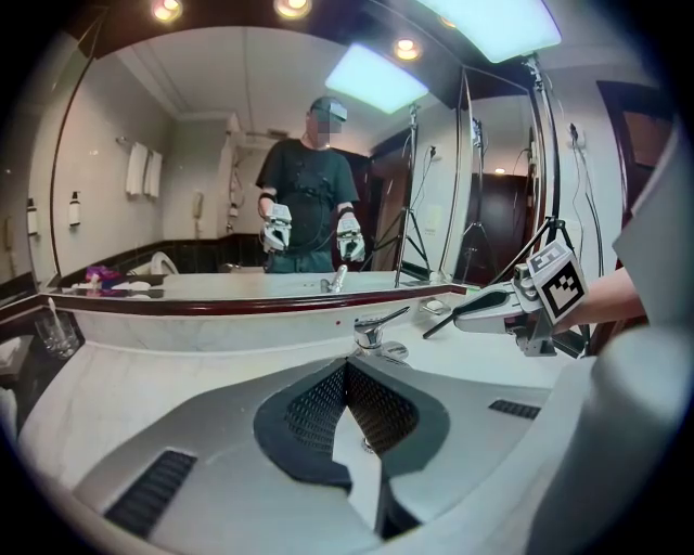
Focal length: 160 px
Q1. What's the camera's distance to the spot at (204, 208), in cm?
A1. 121.3 centimetres

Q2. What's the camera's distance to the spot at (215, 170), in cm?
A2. 115.7 centimetres

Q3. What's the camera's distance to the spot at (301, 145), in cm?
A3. 72.5 centimetres

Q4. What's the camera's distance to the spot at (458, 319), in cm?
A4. 21.1 centimetres

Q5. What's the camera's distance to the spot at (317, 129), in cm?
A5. 70.0 centimetres

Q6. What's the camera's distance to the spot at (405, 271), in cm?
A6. 117.2 centimetres

